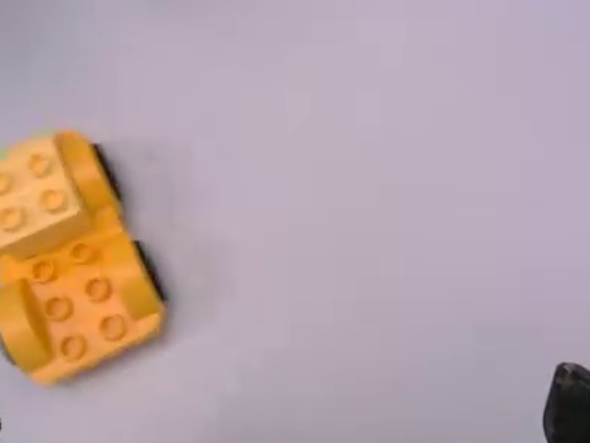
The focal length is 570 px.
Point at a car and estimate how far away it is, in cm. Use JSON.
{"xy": [59, 257], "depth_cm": 22.0}
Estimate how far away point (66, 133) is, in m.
0.235
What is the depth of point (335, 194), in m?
0.254
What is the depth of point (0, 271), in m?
0.220
